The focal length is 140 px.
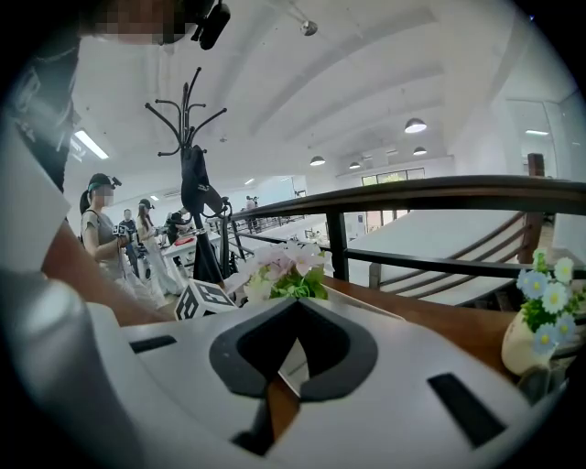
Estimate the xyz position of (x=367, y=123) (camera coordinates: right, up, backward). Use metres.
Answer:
(2.285, 3.419, -3.450)

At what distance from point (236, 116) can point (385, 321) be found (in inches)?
168.88

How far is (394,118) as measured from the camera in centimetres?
295.1

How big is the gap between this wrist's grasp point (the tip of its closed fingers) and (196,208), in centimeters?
55.2

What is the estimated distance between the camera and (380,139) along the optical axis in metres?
3.931

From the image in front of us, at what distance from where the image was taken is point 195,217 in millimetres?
498

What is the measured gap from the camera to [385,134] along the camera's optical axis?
3.652m

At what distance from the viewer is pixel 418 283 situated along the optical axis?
4.761ft

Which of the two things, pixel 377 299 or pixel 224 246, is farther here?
pixel 224 246

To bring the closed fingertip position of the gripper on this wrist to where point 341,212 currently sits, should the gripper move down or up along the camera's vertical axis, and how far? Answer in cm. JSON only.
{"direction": "up", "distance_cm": 11.7}

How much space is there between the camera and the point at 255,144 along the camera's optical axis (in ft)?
13.046

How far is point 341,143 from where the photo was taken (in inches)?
185.80

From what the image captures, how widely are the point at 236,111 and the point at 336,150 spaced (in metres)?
4.067

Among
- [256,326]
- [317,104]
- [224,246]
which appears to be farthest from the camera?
[317,104]

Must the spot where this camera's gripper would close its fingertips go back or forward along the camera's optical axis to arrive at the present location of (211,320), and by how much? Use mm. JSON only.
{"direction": "back", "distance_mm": 43}

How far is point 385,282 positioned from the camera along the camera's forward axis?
6.020 feet

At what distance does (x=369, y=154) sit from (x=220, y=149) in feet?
17.609

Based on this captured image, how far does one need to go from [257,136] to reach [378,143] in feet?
13.808

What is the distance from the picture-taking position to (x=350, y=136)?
424.9cm

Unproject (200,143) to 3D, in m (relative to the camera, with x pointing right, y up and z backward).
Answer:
(-2.730, 2.518, -3.135)

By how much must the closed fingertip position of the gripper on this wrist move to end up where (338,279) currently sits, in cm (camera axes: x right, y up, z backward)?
(14.8, -11.1, -32.8)

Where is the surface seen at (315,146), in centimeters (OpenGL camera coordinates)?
(75.9, 325.9, -482.4)

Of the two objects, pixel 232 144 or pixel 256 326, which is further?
pixel 232 144

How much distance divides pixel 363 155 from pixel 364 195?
595.1cm

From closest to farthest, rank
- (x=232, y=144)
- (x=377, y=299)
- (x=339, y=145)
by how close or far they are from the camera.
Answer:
1. (x=377, y=299)
2. (x=232, y=144)
3. (x=339, y=145)

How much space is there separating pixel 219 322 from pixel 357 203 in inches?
17.06

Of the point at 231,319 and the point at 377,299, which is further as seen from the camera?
the point at 377,299
